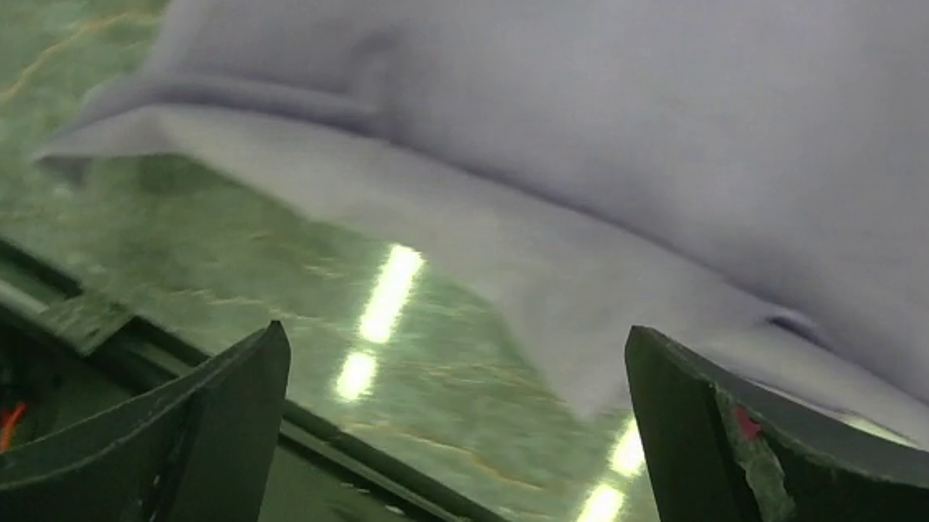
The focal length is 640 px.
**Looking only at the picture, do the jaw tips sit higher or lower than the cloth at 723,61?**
lower

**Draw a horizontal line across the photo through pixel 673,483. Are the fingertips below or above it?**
above

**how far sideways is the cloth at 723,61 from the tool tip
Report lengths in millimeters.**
right 104 mm

